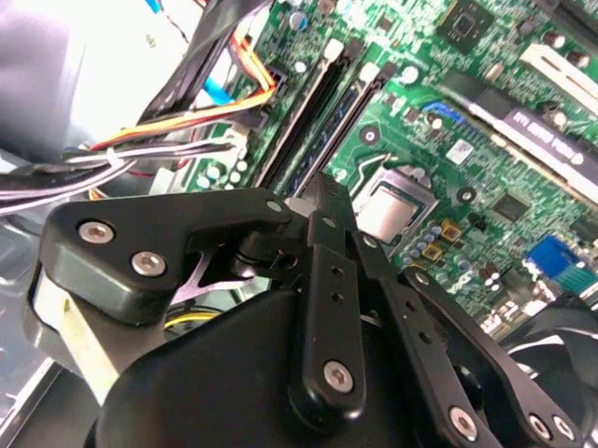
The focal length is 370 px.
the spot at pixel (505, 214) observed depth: 0.24 m.
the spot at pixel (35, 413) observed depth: 0.21 m.
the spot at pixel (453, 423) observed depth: 0.07 m.
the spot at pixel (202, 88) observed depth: 0.17 m.
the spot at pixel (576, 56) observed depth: 0.18 m.
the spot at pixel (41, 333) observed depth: 0.08 m.
